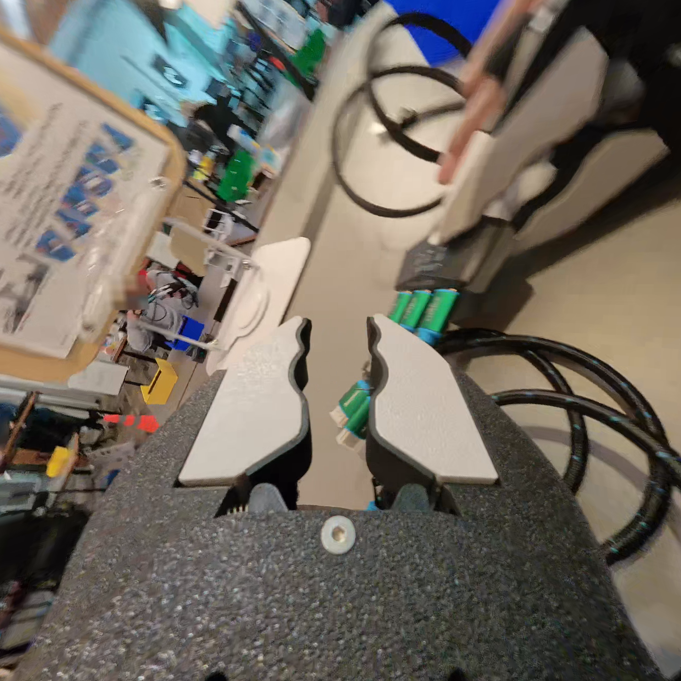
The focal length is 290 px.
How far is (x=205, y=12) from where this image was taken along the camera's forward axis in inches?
16.66

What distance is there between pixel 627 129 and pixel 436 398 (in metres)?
0.156

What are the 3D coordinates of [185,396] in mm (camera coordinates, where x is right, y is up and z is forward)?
(-863, -313, 1590)

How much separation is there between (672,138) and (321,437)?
0.267 metres

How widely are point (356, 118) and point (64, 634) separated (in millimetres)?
524

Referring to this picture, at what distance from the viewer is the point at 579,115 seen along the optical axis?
0.399 ft

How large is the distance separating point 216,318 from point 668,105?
168.3 cm

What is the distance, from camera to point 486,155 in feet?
0.438

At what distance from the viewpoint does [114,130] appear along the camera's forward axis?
1.084 ft

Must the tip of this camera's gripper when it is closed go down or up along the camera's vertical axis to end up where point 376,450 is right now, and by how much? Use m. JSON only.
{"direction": "down", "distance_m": 0.037}

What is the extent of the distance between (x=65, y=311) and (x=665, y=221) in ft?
1.649

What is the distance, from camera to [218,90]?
492.7cm

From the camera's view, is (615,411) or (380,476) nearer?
(380,476)

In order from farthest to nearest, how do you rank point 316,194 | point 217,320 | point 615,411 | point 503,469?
point 217,320 > point 316,194 > point 615,411 > point 503,469

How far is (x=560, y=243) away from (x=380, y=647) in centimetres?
21.2

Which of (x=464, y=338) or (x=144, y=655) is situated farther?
(x=464, y=338)

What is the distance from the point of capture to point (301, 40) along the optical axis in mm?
2124

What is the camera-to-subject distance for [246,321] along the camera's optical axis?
0.401 metres

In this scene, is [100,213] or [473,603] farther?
[100,213]

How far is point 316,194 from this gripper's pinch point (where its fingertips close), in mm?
342

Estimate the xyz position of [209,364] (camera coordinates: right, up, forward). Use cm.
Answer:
(-20.8, -3.8, 45.4)

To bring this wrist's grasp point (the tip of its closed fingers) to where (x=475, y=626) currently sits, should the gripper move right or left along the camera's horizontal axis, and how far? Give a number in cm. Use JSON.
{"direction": "right", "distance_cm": 2.0}

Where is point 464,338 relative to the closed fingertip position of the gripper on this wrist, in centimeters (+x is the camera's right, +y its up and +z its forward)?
(8.0, -0.8, 3.9)

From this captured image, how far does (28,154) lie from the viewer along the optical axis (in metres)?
0.296

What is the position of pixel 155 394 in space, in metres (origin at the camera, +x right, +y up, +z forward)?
(-1.118, -0.325, 1.727)

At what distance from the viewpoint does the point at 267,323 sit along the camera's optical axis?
0.377 meters

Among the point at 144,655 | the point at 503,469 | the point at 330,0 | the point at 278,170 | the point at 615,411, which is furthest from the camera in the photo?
the point at 330,0
